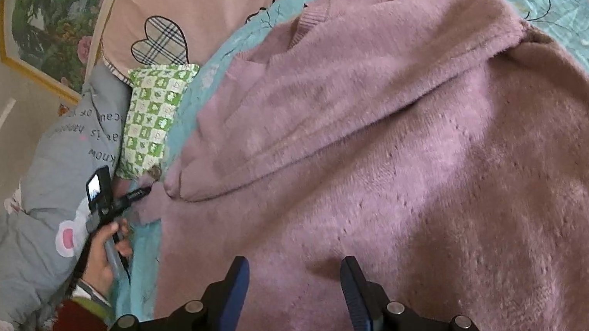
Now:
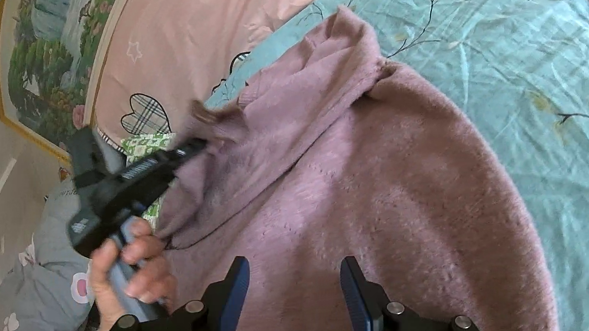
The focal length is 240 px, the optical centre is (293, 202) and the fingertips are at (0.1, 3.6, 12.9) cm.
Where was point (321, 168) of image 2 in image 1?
[458, 123]
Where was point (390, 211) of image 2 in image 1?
[575, 213]
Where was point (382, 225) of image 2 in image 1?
[568, 228]
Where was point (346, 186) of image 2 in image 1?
[496, 158]
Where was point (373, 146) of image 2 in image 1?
[533, 117]
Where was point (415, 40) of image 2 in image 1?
[541, 17]
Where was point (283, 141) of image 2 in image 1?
[380, 76]
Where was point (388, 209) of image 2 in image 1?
[573, 209]
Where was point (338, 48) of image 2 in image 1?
out of view
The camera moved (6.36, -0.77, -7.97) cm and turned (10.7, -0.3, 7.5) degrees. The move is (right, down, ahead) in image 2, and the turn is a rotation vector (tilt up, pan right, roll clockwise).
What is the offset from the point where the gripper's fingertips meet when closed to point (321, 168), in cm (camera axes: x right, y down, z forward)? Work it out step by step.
Same point in image 1: (458, 123)
Lens distortion: too large to triangulate
Depth ≈ 18.2 cm
Right of the camera = (x - centre x) × depth / focal length = (321 - 293) × 18.2 / 240 = 2.1 cm
Down from the camera = (y - centre y) × depth / focal length = (168 - 202) × 18.2 / 240 = -2.6 cm
From the fingertips = (right, down, depth) - fingertips = (2.1, -2.6, 18.2) - (0.1, 3.6, 12.9) = (2.0, -6.2, 5.3) cm
Would the fingertips close on that exact spot? no
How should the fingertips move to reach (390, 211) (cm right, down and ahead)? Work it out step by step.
Same point in image 1: (575, 213)
Lens distortion: too large to triangulate
Depth ≈ 12.2 cm
Right of the camera ≈ 5.2 cm
Down from the camera ≈ 0.5 cm
From the fingertips = (right, down, depth) - fingertips = (5.2, 0.5, 12.2) - (0.1, 3.6, 12.9) = (5.1, -3.1, -0.7) cm
Would the fingertips close on that exact spot? no
